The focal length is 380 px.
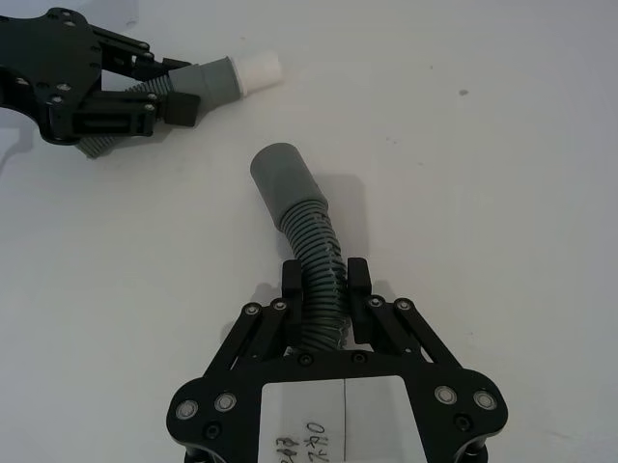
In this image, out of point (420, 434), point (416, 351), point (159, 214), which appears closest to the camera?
point (420, 434)

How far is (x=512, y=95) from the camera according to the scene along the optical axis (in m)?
0.205

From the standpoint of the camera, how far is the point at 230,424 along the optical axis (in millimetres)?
97

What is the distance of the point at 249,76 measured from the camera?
0.209 m

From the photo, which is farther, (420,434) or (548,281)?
(548,281)

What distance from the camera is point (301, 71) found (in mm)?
224

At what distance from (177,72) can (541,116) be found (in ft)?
0.630

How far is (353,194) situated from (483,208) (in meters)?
0.061

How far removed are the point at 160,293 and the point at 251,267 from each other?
4.3 centimetres

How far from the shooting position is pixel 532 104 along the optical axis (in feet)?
0.661

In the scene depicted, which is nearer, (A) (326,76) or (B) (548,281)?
(B) (548,281)

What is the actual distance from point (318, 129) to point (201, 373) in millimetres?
133

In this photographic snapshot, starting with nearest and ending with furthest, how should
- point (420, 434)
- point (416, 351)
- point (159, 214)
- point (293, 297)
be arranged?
point (420, 434) < point (416, 351) < point (293, 297) < point (159, 214)

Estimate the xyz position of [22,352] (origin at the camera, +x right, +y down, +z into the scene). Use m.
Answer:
(-0.128, 0.054, 0.166)

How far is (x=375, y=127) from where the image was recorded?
20.2cm

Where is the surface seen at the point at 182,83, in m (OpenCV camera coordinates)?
(-0.067, -0.077, 0.197)

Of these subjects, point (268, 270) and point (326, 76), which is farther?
point (326, 76)

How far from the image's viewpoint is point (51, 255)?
0.186 metres

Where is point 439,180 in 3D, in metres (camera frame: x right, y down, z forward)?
(0.063, -0.025, 0.186)

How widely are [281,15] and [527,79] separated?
0.512 feet

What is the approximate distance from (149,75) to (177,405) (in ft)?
0.578

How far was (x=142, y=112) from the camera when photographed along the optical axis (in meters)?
0.178

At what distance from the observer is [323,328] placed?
156mm
